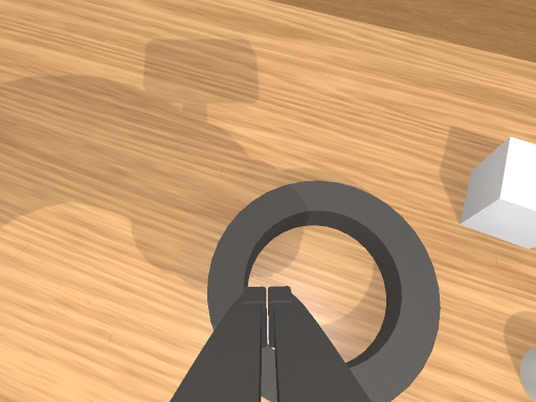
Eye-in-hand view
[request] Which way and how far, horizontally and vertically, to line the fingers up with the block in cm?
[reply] right: 12 centimetres, up: 5 centimetres
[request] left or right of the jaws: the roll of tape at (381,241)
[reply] right
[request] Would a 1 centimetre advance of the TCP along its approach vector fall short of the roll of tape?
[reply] yes
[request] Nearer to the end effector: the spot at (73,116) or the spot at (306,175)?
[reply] the spot at (306,175)
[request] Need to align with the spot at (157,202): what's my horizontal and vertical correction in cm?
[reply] left: 7 centimetres, up: 3 centimetres
